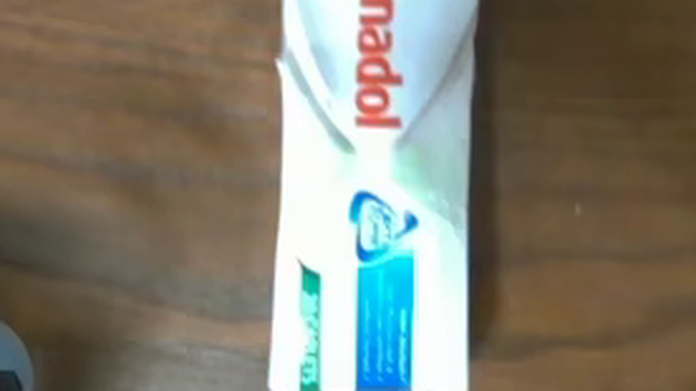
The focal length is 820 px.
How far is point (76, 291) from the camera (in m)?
0.225
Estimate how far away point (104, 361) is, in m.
0.224
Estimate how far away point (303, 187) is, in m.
0.202
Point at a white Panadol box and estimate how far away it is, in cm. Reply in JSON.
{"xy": [377, 162], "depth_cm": 20.1}
